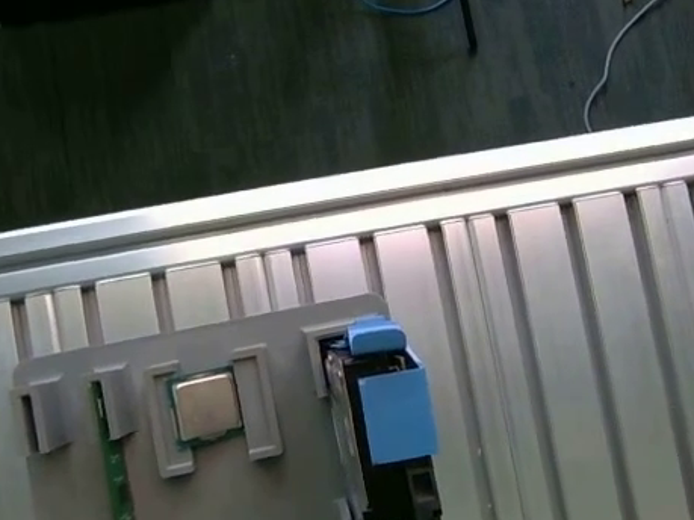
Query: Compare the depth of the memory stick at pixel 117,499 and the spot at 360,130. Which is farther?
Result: spot at 360,130
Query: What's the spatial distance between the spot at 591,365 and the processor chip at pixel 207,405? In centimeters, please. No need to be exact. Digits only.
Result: 22
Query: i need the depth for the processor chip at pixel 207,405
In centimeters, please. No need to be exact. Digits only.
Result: 31
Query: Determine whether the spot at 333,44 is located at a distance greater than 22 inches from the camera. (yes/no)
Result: yes
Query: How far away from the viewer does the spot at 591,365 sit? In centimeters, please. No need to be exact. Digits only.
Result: 34
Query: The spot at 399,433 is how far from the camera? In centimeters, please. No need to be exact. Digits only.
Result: 18
